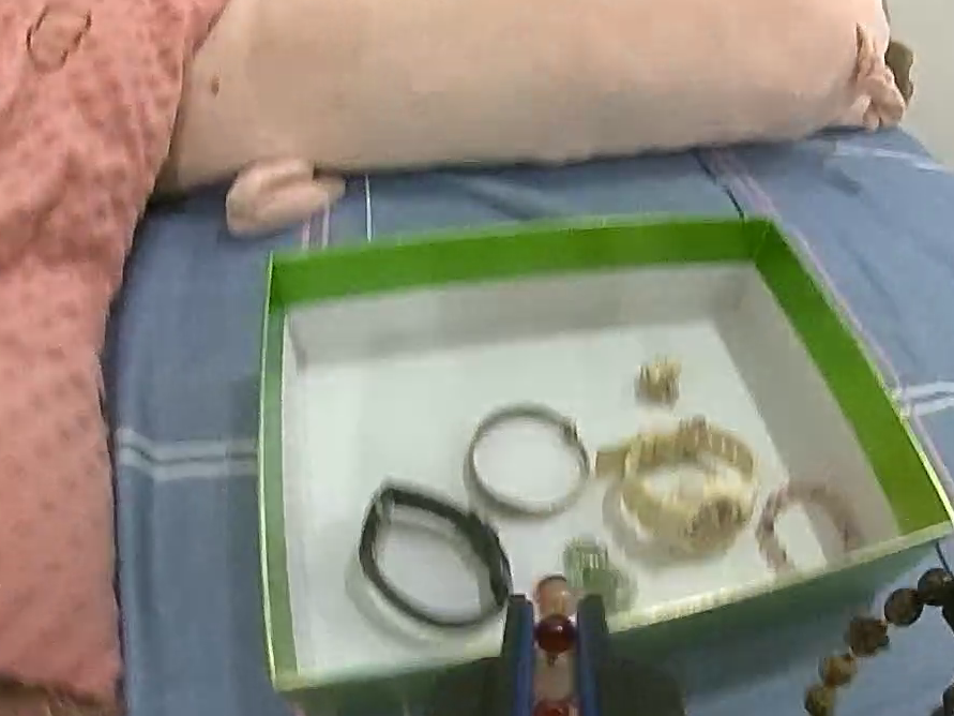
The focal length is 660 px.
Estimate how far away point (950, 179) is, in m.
0.58
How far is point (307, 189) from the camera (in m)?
0.41
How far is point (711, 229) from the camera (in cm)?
34.3
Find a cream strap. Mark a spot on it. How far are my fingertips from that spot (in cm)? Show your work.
Where the fingertips would meet: pixel (547, 623), depth: about 13.1 cm
Cream strap: pixel (700, 517), depth: about 27.9 cm
Ahead = object depth - fingertip depth = 27.9 - 13.1 = 14.8 cm
Right of the fingertips: about 6.6 cm
Down from the fingertips: about -0.6 cm
Distance = sqrt(ahead^2 + right^2 + down^2) = sqrt(14.8^2 + 6.6^2 + (-0.6)^2) = 16.2 cm
